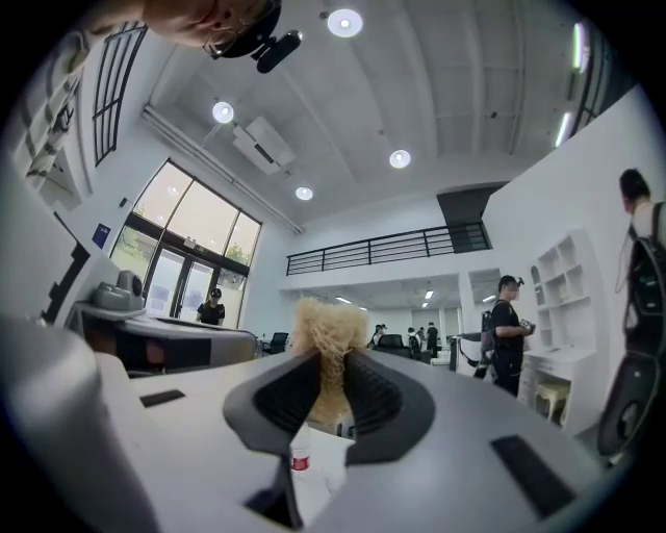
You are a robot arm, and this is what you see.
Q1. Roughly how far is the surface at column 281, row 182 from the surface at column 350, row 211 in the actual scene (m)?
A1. 2.40 m

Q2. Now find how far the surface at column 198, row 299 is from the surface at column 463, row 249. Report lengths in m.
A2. 6.50 m

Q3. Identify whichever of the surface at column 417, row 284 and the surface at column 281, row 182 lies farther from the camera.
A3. the surface at column 281, row 182

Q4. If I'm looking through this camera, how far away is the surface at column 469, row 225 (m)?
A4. 3.18 m

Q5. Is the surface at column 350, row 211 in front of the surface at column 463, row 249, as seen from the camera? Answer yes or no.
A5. no

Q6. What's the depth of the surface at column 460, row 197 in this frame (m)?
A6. 3.48 m

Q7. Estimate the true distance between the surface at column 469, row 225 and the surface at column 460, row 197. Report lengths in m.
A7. 0.97 m

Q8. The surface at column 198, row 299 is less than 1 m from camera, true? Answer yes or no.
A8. no

